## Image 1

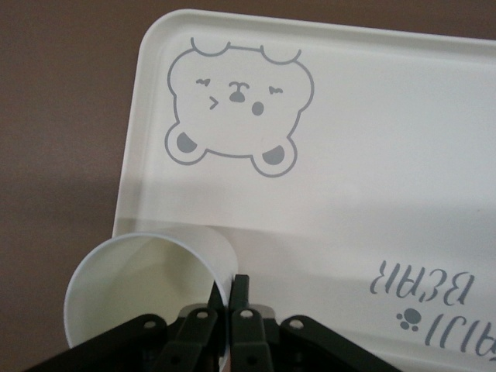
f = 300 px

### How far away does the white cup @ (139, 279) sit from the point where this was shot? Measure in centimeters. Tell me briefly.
18.2 cm, roughly.

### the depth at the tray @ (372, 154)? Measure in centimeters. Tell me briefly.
About 20.4 cm.

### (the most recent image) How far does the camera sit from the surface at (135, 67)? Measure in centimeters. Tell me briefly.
Approximately 22.0 cm.

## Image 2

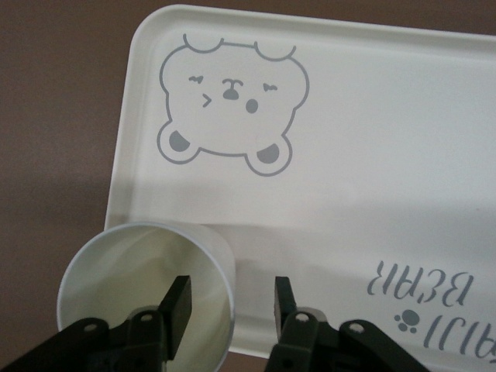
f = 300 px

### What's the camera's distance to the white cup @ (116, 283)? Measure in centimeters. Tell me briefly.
About 16.1 cm from the camera.

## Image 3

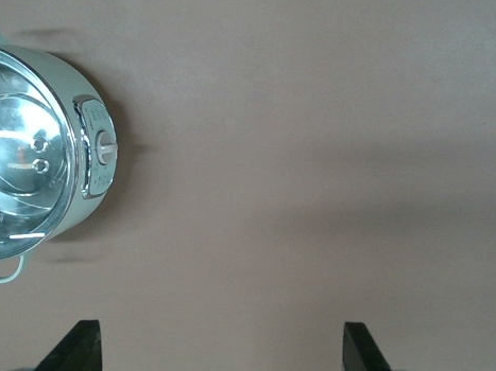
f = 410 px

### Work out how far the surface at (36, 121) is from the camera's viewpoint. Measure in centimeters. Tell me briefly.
I'd estimate 51.7 cm.

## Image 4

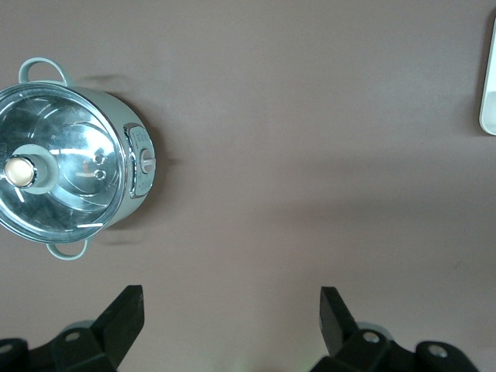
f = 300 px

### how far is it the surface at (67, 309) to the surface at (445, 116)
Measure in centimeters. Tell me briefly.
Roughly 85.1 cm.

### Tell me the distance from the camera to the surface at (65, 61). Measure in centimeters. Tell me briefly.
Approximately 54.6 cm.

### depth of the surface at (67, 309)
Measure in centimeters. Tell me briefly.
I'd estimate 64.2 cm.

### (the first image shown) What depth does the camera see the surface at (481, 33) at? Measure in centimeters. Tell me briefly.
Maybe 20.1 cm.

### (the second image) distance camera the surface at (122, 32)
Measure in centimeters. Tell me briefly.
Roughly 21.6 cm.

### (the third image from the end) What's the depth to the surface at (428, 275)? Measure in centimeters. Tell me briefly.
It's 19.6 cm away.

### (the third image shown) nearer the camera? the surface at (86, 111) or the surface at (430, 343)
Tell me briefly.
the surface at (86, 111)

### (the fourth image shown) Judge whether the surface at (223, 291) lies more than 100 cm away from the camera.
nope

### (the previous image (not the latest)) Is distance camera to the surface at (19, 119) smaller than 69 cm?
yep

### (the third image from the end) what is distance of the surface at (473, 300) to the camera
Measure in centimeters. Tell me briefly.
I'd estimate 19.4 cm.

